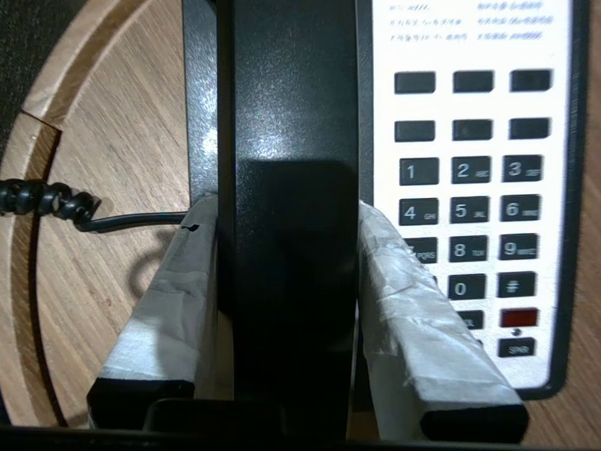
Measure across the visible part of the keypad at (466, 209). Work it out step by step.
Actual size ≈ 1.6 cm
Opposite edges: (451, 209), (488, 209)
Size in the image = 488 − 451 = 37 px
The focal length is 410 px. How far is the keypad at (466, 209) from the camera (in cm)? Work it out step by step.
Distance from the camera = focal length × actual size / size in the image = 410 × 1.6 / 37 = 17.7 cm
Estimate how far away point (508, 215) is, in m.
0.17
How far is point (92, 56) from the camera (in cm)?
18.9
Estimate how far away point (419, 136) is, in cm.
16.9
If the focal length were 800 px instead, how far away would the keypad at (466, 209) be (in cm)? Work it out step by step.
Distance from the camera = focal length × actual size / size in the image = 800 × 1.6 / 37 = 34.6 cm
